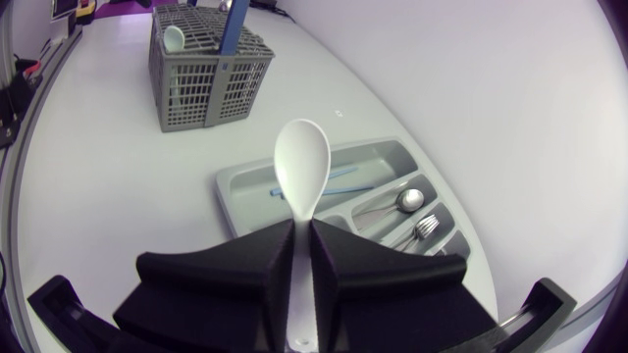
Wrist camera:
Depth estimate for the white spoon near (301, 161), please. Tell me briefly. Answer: 111mm or so.
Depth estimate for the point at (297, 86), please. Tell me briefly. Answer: 494mm or so.
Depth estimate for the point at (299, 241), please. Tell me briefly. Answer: 100mm or so.
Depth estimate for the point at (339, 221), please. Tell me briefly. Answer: 251mm or so.
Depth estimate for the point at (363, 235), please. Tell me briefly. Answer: 303mm or so.
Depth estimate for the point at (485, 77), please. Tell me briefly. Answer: 412mm or so.
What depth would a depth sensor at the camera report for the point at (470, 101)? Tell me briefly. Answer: About 465mm.
